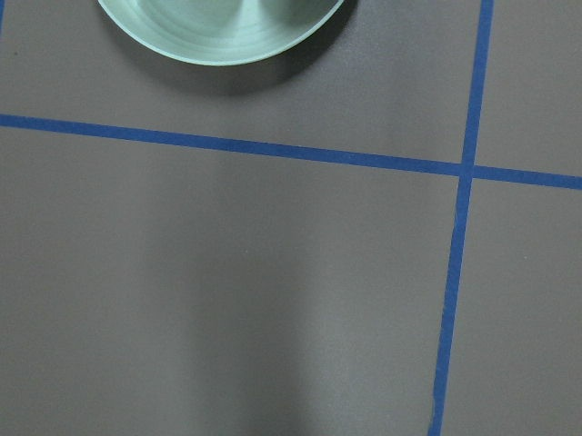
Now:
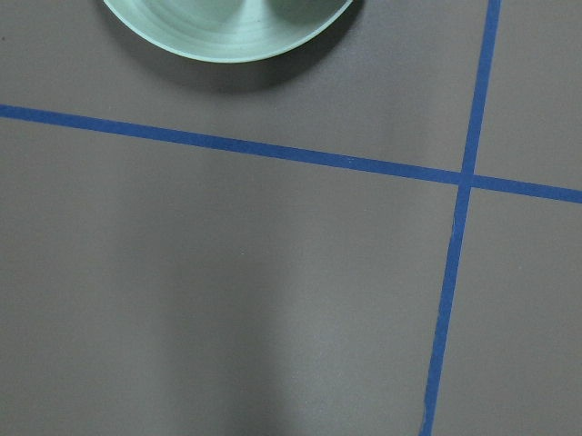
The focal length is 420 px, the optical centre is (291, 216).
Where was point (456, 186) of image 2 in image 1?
[456, 178]
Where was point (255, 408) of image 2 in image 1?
[265, 403]
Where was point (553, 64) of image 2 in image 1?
[550, 53]
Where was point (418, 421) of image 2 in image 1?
[428, 414]
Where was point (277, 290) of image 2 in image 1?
[283, 286]
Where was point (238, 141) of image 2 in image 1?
[240, 141]
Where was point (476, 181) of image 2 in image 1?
[477, 171]
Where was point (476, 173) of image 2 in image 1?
[476, 163]
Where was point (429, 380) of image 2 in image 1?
[438, 372]
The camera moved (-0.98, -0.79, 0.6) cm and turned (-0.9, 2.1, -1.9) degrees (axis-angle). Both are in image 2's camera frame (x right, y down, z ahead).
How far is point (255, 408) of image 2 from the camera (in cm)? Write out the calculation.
In image 1: (265, 403)
Lens distortion: small
With the camera's turn undone = (265, 403) rotated by (0.9, -2.1, 1.9) degrees = (244, 395)
Disparity in y = 395 − 408 = -13 px
Pixels from centre = 395 − 216 = 179 px
Depth = (focal length × move down − pixels from centre × move ahead) / disparity = (420 × (-0.79) − 179 × 0.6) / (-13) = (-331.8 − 107.4) / (-13) = -439.2 / (-13) = 33.8 cm
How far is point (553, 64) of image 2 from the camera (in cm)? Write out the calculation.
In image 1: (550, 53)
Lens distortion: small
With the camera's turn undone = (550, 53) rotated by (0.9, -2.1, 1.9) degrees = (536, 57)
Disparity in x = 536 − 553 = -17 px
Pixels from centre = 536 − 291 = 245 px
Depth = (focal length × move right − pixels from centre × move ahead) / disparity = (420 × (-0.98) − 245 × 0.6) / (-17) = (-411.6 − 147) / (-17) = -558.6 / (-17) = 32.9 cm
